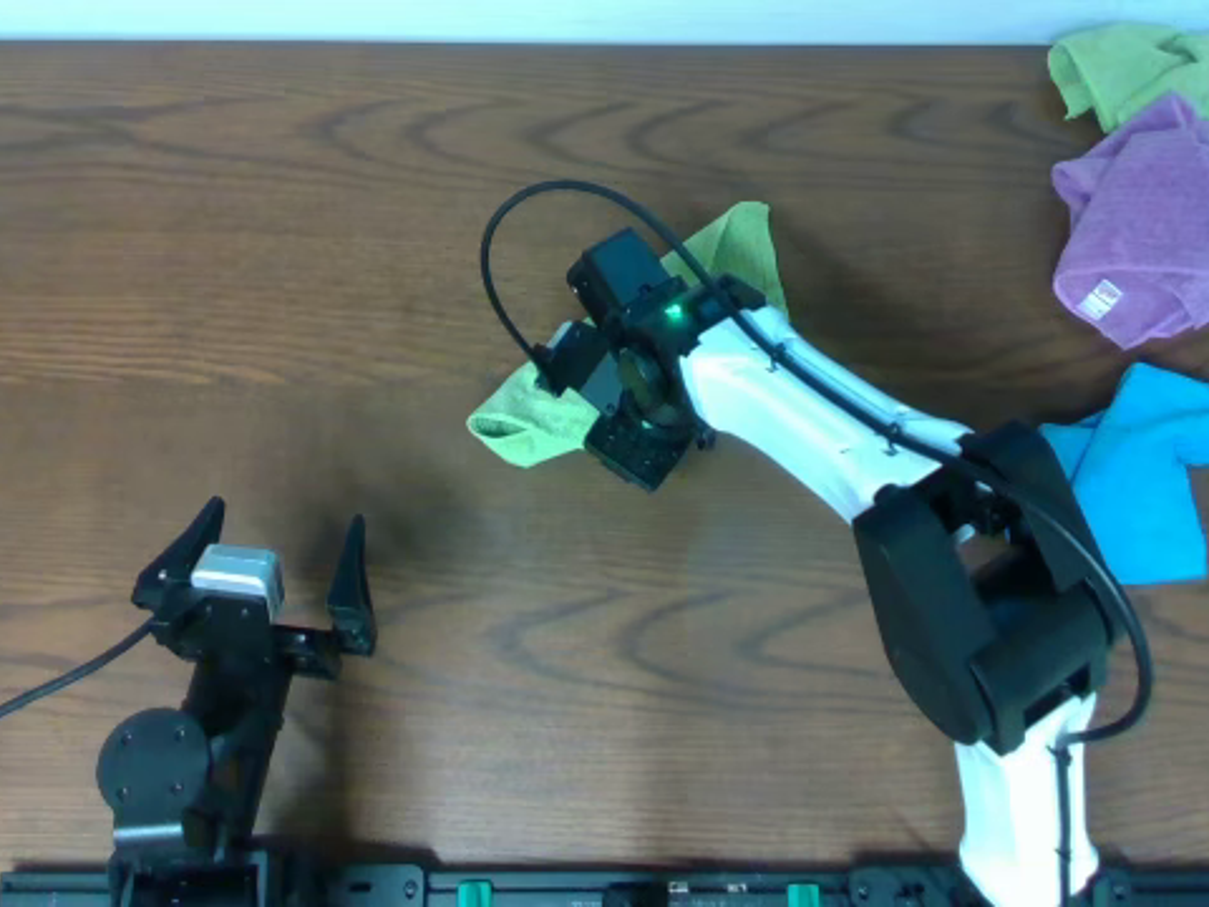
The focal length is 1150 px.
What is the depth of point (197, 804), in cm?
58.8
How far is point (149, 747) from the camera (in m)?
0.59
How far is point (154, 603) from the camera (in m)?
0.70
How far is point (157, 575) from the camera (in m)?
0.69
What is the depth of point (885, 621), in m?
0.53
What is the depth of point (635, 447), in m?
0.83
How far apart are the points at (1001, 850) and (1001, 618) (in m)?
0.19
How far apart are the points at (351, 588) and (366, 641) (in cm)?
3.8
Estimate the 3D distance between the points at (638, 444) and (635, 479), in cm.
2.5
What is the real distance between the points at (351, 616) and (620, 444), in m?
0.24
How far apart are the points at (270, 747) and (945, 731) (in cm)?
38.6
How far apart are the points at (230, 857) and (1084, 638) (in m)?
0.45
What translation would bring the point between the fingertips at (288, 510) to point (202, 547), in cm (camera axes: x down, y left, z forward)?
2.4, 5.4, -0.4
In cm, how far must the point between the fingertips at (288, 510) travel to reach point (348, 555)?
6.2
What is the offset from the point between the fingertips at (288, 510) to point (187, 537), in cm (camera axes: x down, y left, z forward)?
1.6, 5.3, -3.3
